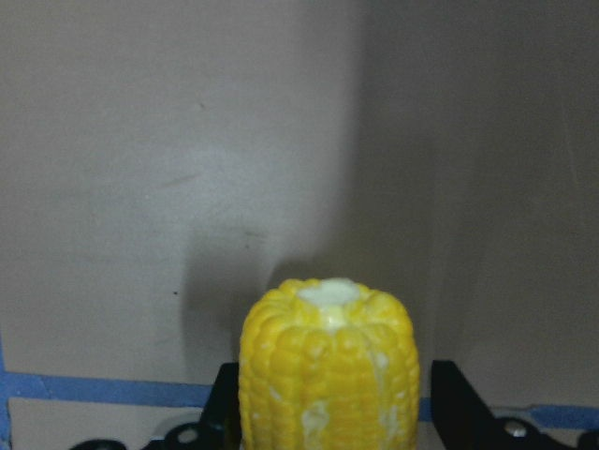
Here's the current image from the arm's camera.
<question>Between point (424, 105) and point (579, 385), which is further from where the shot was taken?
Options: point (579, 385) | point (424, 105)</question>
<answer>point (579, 385)</answer>
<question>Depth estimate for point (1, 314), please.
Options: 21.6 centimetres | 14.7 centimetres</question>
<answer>14.7 centimetres</answer>
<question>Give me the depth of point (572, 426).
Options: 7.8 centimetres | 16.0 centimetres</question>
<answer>16.0 centimetres</answer>
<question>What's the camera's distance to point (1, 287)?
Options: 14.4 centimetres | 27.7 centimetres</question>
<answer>14.4 centimetres</answer>
